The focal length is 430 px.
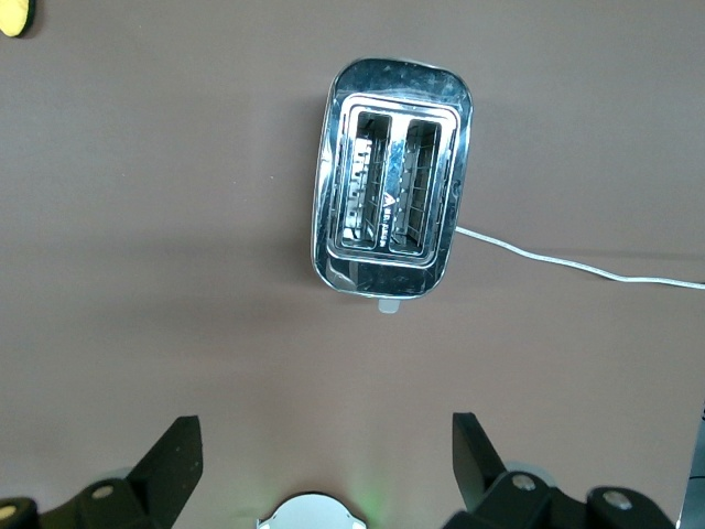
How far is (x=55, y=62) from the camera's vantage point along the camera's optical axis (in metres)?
0.570

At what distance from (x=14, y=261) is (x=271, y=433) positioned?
466 millimetres

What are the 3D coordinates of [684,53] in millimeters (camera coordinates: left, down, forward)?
(-472, -305, 606)

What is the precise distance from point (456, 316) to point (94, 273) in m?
0.556

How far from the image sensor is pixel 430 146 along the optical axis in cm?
48.2

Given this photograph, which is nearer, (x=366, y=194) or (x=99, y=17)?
(x=366, y=194)

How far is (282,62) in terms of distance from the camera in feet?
1.918

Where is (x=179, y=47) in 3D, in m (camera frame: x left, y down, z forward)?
(0.239, -0.297, 0.574)

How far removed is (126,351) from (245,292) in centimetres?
21.0

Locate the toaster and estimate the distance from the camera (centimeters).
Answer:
[391,176], 45.6 centimeters

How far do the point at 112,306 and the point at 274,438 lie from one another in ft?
1.082

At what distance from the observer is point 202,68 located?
22.89 inches

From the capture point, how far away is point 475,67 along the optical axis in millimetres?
597

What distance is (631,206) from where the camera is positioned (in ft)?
2.135

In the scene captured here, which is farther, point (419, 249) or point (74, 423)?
point (74, 423)

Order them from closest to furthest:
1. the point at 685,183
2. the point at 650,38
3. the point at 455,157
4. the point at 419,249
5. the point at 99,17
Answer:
the point at 455,157 < the point at 419,249 < the point at 99,17 < the point at 650,38 < the point at 685,183

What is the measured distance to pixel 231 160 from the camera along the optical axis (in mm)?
609

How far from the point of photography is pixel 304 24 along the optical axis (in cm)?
57.6
